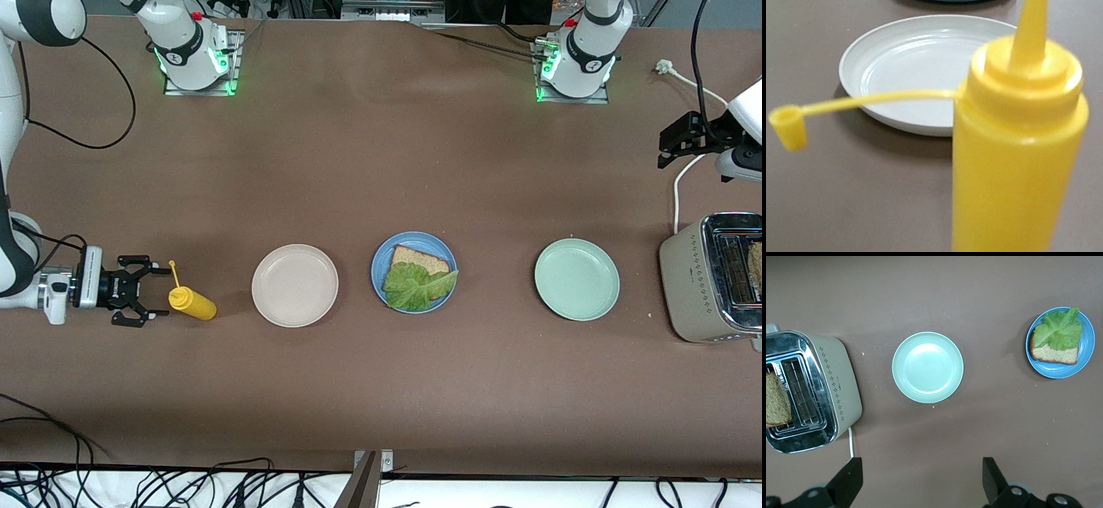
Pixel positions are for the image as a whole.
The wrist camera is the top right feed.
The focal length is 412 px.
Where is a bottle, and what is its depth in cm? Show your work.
Pixel: (1017, 187)
Endpoints: (952, 148), (1079, 148)
Apparent size = 1079 - 952 = 127 px
Real size: about 4.4 cm
Distance from the camera = focal length * real size / apparent size = 412 * 4.4 / 127 = 14.3 cm
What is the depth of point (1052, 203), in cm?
15.3
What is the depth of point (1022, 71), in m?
0.13
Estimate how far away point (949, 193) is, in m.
0.29
